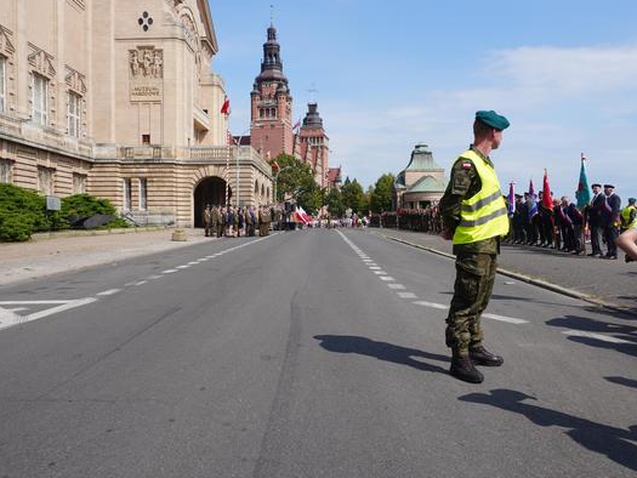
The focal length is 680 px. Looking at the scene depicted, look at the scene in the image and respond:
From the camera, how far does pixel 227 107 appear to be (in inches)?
2317

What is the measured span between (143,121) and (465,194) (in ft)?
187

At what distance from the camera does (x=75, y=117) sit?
5247 centimetres

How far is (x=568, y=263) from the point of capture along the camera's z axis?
1768 centimetres

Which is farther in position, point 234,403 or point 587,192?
point 587,192

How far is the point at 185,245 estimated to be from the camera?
3086 centimetres

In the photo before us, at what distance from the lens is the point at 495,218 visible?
5.66 metres

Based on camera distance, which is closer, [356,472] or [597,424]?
[356,472]

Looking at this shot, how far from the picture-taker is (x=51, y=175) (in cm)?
4466

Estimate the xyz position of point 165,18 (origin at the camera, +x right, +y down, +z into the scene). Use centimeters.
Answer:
(-1345, -1937, 5934)

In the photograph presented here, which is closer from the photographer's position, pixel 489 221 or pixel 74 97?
pixel 489 221

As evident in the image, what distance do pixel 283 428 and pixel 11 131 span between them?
123 ft

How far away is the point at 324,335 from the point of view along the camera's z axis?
7.44m

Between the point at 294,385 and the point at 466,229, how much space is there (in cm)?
189

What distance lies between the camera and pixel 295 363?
19.8 feet

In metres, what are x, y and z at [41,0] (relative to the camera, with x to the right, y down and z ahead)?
(-18.60, -16.03, 45.18)

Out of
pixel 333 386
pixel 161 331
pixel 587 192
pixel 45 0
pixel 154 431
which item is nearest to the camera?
pixel 154 431

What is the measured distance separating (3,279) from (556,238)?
18492 millimetres

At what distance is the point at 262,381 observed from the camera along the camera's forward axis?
5386mm

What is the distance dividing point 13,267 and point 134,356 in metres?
12.3

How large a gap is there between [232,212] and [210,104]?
109 feet

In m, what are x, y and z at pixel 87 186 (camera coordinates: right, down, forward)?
(-18.95, -4.34, 55.26)

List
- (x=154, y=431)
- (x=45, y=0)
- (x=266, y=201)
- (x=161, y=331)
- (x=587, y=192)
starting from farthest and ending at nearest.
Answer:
(x=266, y=201), (x=45, y=0), (x=587, y=192), (x=161, y=331), (x=154, y=431)
